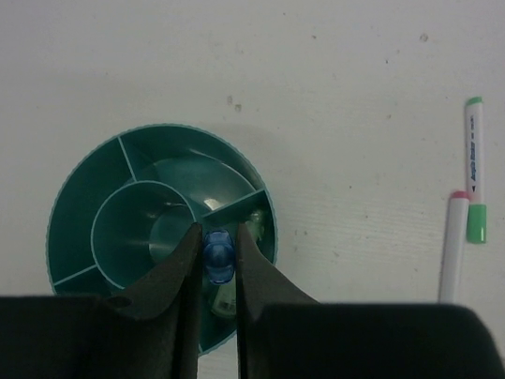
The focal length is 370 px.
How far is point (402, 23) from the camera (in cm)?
33.4
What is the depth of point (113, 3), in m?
0.37
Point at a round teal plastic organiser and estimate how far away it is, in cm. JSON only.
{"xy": [131, 194], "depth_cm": 21.5}
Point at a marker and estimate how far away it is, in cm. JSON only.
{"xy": [474, 138], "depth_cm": 30.4}
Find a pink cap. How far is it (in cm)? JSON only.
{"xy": [458, 194], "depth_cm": 29.5}
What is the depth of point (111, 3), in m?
0.37
